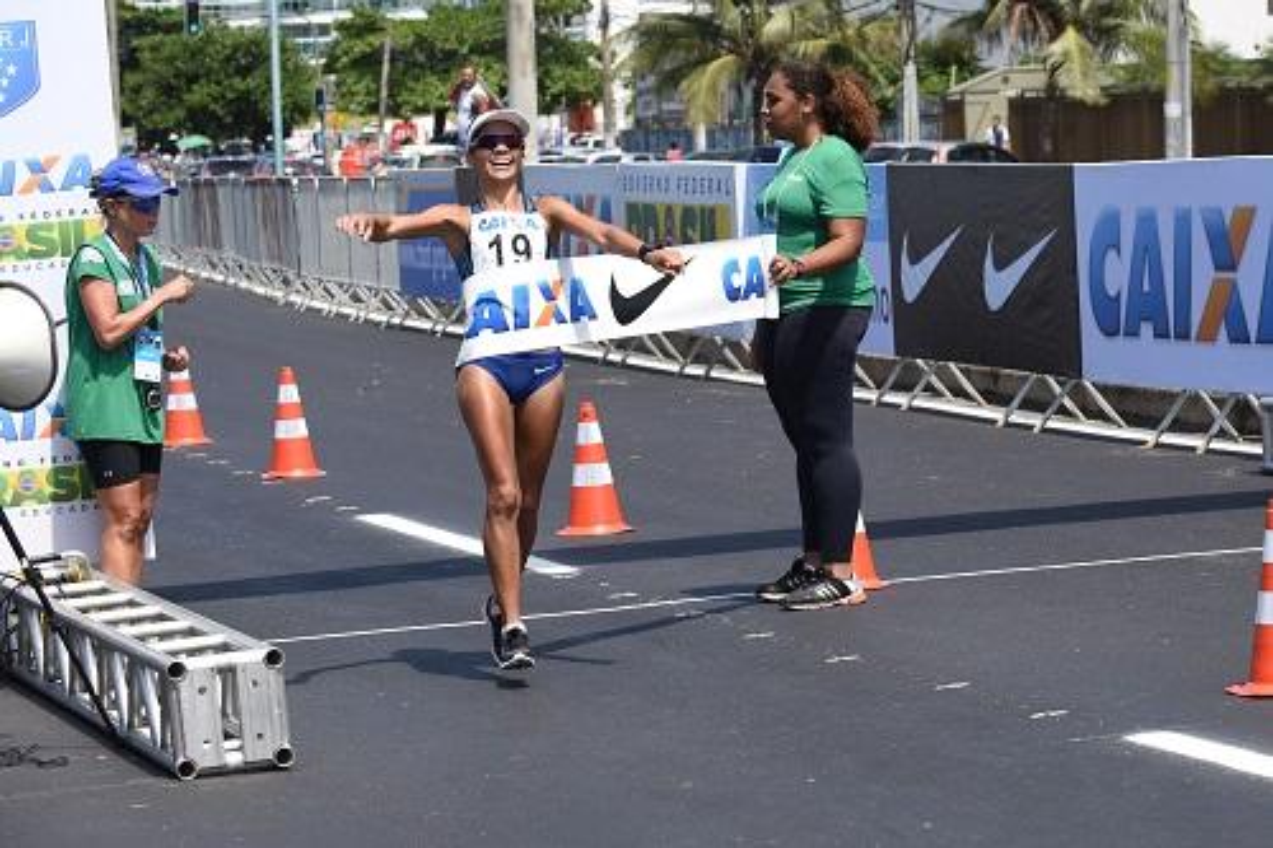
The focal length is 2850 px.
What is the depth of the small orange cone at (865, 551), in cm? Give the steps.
Edges: (858, 515), (881, 588)
Real size ≈ 30.4 cm
Size in the image = √((881 - 858)² + (588 - 515)²) = 77 px
Depth = focal length · real size / size in the image = 2850 · 30.4 / 77 = 1125.2 cm
